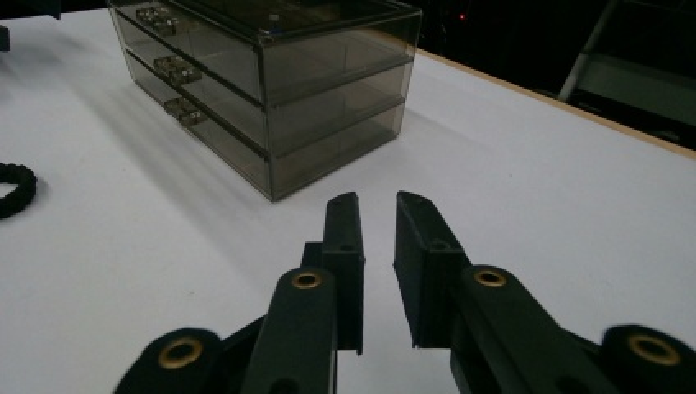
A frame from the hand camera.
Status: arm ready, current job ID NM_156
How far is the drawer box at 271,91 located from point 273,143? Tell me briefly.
Somewhere around 3.2 centimetres.
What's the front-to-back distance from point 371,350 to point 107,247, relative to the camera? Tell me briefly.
3.3 centimetres, approximately.
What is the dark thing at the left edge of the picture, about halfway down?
A black braided ring
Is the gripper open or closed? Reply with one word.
Open
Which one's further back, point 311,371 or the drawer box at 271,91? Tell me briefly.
The drawer box at 271,91, I'd say.
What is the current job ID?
NM_156
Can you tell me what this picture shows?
A black two-fingered gripper reaches over a white tabletop toward a see-through, smoky-coloured set of drawers, with a black ring off to the left.
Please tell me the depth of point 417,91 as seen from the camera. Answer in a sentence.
Its depth is about 38.2 centimetres.
